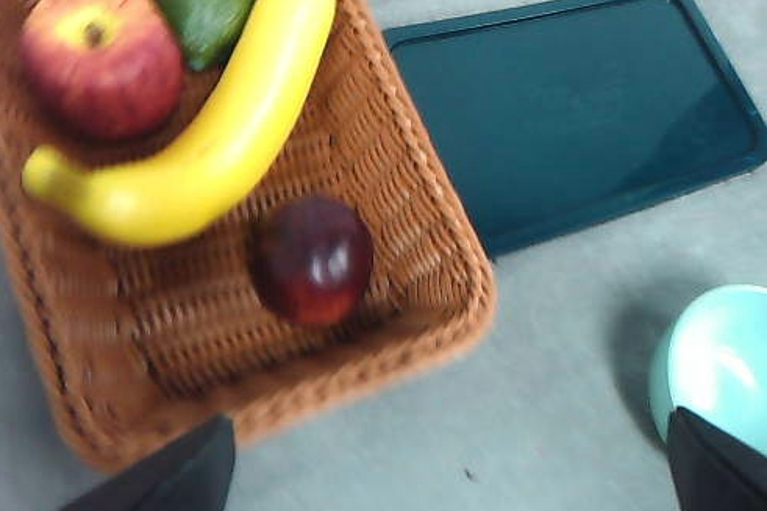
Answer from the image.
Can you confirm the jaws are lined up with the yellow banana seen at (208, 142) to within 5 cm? No.
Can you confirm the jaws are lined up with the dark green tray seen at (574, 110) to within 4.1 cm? No.
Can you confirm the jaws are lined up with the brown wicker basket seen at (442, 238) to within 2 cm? No.
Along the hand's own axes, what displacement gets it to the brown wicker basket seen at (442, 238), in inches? Shift 0.3 in to the left, 1.7 in down and 9.3 in forward.
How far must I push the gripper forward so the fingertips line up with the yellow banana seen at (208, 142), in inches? About 9.2 in along the axis.
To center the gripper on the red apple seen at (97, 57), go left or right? Left, judging by the image.
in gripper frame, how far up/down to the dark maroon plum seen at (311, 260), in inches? The up/down move of the end effector in its own frame that lines it up with the dark maroon plum seen at (311, 260) is 1.6 in down.
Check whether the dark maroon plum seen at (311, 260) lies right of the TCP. No.
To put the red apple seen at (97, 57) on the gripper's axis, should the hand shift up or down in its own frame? For pointing at the red apple seen at (97, 57), the required vertical shift in the tool frame is up.
